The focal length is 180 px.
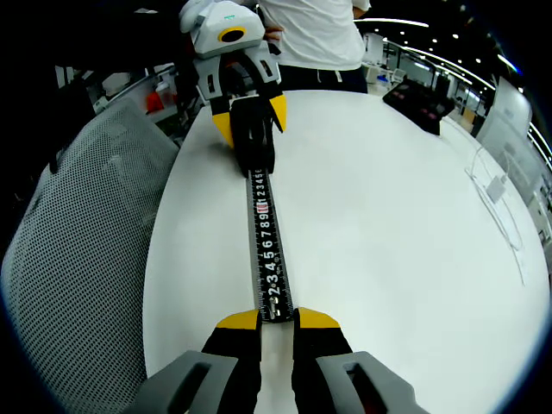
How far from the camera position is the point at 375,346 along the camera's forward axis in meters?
0.099

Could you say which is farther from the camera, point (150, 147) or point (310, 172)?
point (150, 147)

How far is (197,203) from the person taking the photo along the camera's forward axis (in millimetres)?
190

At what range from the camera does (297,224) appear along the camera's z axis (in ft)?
0.546

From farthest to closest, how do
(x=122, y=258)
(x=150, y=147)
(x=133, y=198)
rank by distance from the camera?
(x=150, y=147) > (x=133, y=198) > (x=122, y=258)

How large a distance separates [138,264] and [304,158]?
249mm

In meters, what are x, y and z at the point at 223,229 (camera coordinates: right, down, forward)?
(-0.051, 0.010, 0.168)

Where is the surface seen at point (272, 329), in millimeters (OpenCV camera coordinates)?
(-4, 79, 115)

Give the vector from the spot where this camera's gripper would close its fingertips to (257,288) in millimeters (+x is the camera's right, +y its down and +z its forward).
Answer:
(-20, -8, 10)

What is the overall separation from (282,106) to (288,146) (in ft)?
0.197

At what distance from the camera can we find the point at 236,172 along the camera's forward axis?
21.5 centimetres

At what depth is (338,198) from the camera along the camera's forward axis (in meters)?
0.180

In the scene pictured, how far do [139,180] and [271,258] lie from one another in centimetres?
23.3

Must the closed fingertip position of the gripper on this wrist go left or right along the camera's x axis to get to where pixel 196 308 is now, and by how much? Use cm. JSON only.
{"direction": "left", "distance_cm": 7.0}

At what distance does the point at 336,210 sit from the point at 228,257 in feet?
0.364

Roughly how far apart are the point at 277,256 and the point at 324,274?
4.1cm

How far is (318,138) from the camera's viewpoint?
24.8 centimetres

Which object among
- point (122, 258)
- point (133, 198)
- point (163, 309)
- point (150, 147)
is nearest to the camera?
point (163, 309)

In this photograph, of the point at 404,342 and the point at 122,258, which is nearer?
the point at 404,342

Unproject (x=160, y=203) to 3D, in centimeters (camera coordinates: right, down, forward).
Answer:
(-14.8, -2.1, 19.7)

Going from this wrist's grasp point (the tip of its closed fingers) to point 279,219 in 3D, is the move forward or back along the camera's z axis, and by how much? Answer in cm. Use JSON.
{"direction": "forward", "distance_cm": 4.6}

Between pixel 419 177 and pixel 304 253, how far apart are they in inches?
7.93

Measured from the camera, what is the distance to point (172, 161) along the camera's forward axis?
0.946ft

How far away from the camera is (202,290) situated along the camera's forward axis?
135mm

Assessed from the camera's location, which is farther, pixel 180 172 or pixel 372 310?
pixel 180 172

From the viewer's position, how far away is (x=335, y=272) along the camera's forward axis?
0.452 ft

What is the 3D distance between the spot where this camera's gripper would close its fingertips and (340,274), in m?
0.051
